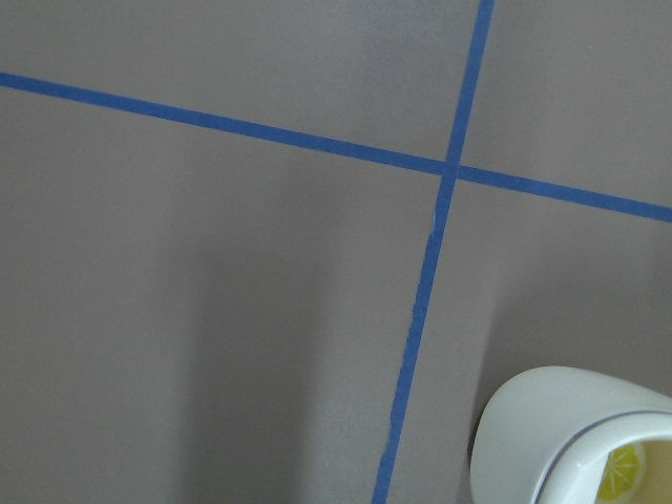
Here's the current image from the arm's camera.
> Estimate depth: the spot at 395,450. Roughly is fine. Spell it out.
Thirty-four centimetres.
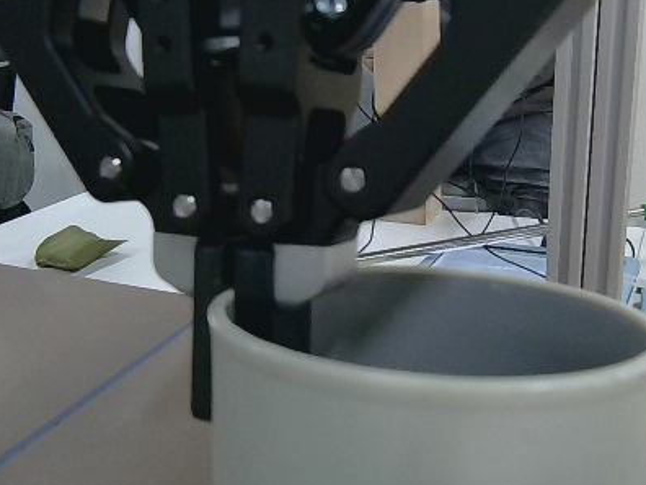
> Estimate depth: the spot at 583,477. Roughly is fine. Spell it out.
Twelve centimetres.
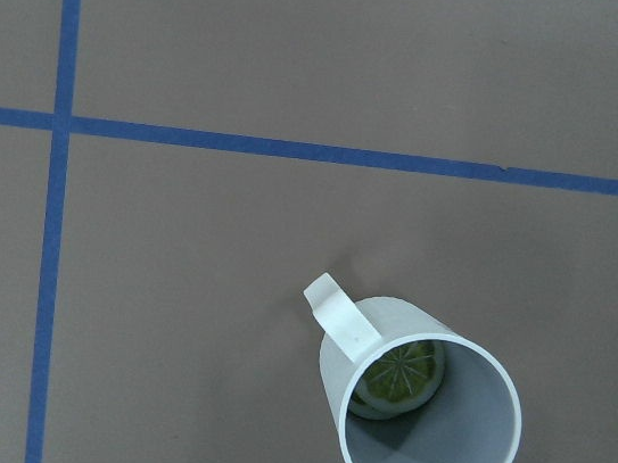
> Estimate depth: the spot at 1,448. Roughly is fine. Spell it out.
Thirty-one centimetres.
